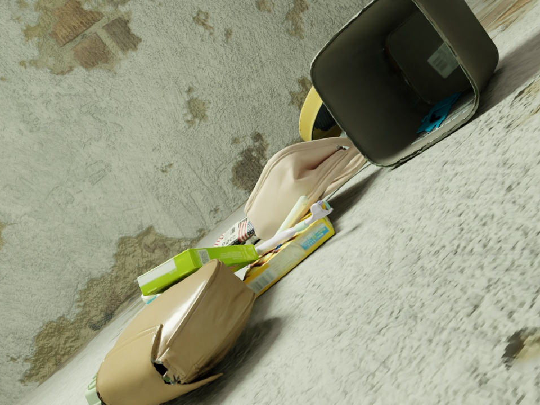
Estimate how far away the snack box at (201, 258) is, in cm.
66.4
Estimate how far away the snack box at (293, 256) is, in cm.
71.6
